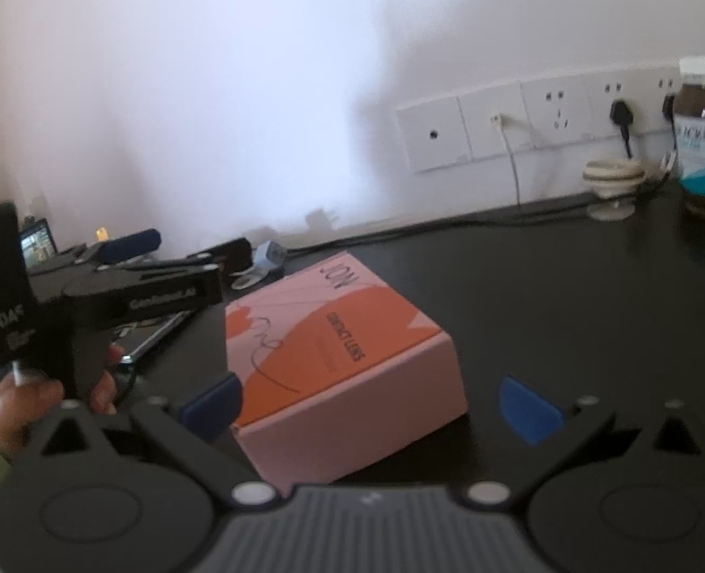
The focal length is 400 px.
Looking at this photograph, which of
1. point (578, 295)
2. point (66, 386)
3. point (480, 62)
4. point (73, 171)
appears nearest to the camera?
point (66, 386)

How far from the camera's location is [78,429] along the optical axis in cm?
7.0

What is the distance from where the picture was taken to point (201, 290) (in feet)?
0.585

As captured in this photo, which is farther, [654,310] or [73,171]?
[73,171]

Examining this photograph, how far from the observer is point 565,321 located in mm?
254

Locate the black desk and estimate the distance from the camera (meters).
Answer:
[608, 292], 0.261 meters

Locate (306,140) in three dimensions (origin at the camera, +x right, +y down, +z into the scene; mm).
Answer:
(-69, -213, 554)

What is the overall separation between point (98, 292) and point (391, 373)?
0.147 metres

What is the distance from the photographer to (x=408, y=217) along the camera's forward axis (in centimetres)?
56.0

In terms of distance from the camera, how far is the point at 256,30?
19.34 inches

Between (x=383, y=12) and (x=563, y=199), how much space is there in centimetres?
34.2

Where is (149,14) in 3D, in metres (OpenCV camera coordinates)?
(-0.364, -0.473, 0.512)

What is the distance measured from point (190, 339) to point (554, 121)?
0.526m

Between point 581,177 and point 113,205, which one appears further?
point 113,205

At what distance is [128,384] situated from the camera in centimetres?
38.4

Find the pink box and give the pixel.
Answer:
(337, 362)

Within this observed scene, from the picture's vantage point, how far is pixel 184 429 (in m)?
0.076

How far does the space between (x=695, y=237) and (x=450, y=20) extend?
385mm

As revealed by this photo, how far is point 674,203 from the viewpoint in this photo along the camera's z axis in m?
0.334
